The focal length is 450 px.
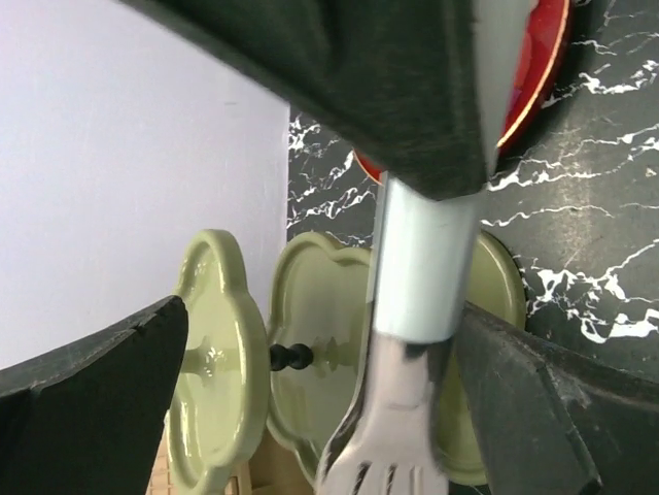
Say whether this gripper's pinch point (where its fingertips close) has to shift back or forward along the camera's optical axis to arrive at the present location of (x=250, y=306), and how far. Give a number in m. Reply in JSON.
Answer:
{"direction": "forward", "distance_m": 0.141}

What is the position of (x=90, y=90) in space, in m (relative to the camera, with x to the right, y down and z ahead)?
(-0.350, -0.229, 0.643)

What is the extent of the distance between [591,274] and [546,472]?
1.027 ft

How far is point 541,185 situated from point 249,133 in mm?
511

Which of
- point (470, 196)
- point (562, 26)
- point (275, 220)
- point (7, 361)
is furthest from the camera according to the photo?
point (275, 220)

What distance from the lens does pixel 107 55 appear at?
65.7 centimetres

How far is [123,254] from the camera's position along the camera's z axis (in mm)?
657

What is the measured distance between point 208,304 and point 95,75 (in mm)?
483

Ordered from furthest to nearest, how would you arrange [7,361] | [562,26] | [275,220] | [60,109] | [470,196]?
[275,220] → [60,109] → [7,361] → [562,26] → [470,196]

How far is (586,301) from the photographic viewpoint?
1.155ft

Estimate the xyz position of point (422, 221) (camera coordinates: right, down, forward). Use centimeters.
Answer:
(2.0, -0.6, 9.6)

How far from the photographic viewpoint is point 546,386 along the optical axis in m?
0.085

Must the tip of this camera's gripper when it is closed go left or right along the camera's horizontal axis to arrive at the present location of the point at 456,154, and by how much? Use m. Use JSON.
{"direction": "right", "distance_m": 0.028}

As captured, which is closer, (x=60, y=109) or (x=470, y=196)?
(x=470, y=196)

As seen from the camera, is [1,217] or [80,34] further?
[80,34]

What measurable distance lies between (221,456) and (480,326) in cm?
22.3

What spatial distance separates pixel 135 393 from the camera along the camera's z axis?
0.350 feet

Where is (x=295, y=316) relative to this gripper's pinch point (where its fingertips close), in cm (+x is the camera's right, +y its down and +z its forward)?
(-3.1, 5.0, 30.2)

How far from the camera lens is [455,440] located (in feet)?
1.441

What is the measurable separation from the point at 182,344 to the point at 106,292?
57.2 cm

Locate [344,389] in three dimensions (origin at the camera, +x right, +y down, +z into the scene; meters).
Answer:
(0.013, 0.122, 0.383)

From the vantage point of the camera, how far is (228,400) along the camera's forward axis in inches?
12.17

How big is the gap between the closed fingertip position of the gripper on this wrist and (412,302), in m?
0.055

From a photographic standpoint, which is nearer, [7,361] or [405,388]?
[405,388]

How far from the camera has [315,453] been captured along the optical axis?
0.405 meters

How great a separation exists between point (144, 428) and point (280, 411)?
353 millimetres

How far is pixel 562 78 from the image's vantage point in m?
0.383
